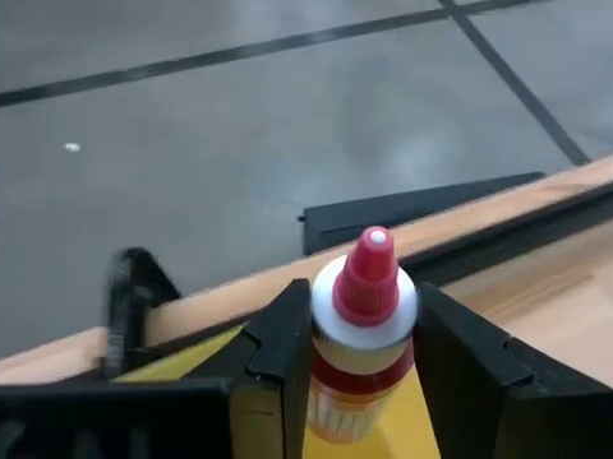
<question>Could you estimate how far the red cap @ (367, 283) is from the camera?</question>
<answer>8.7 cm</answer>
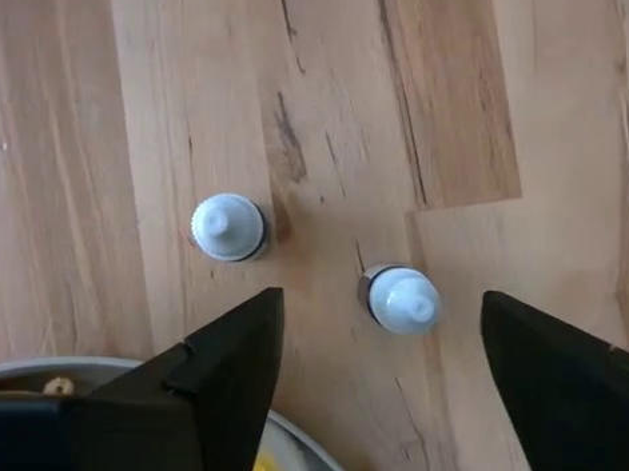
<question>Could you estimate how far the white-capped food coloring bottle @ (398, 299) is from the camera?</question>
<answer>10.5 cm</answer>
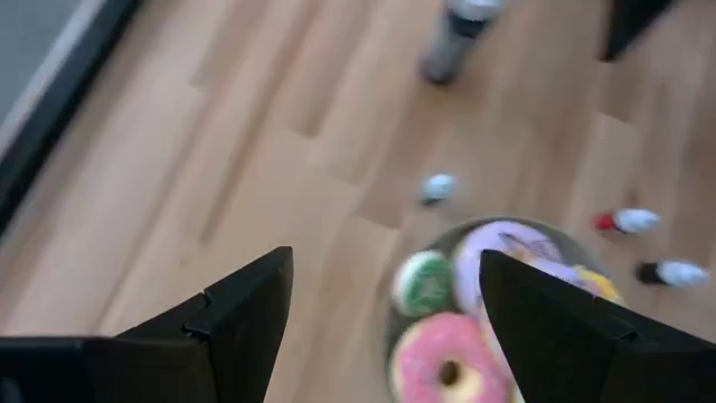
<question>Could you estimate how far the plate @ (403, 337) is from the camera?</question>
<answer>25.5 cm</answer>
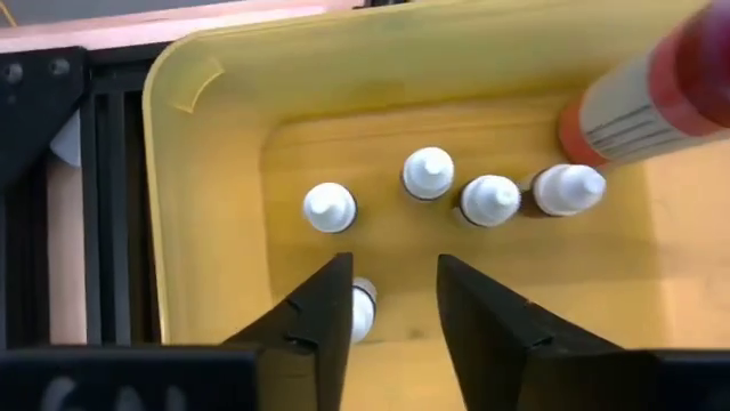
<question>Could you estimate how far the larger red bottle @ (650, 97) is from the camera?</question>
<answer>10.6 cm</answer>
